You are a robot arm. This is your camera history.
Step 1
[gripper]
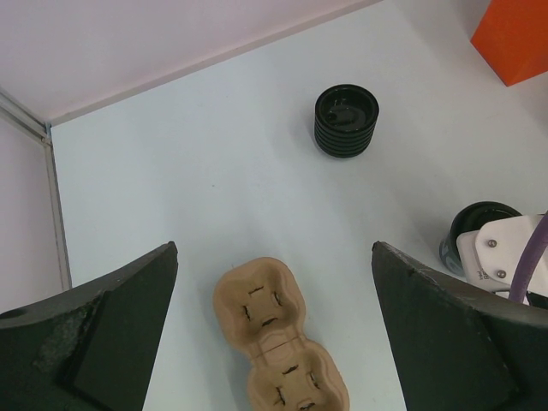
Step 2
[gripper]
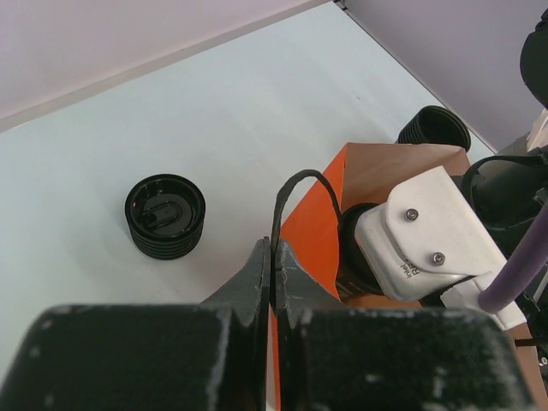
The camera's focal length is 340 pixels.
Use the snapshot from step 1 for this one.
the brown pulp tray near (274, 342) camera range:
38.9cm
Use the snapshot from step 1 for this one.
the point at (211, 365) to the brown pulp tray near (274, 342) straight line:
11.6cm
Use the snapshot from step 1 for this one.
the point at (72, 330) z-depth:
7.3cm
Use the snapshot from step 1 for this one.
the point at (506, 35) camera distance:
51.1cm
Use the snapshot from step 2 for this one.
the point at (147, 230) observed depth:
37.9cm
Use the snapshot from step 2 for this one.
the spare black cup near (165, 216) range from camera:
40.2cm
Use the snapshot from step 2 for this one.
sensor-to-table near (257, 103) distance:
58.8cm
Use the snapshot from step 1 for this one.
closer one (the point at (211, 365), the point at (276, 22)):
the point at (211, 365)
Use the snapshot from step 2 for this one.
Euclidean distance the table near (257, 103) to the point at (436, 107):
28.9cm
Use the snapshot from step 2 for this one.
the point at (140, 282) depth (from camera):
41.7cm
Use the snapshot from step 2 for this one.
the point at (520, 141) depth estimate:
50.6cm
